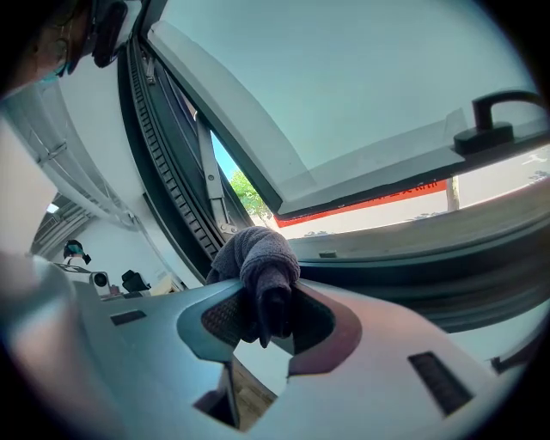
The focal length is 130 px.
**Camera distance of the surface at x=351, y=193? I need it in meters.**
Somewhere near 0.178 meters.

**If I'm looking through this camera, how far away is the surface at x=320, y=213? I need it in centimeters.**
23.6 centimeters from the camera.

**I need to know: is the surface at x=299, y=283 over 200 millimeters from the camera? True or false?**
false

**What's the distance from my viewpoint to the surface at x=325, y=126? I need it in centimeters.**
I'd say 17.4 centimeters.

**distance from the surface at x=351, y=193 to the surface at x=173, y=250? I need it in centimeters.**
Looks like 295.1 centimeters.

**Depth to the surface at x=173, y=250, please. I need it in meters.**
Depth: 2.142 meters.

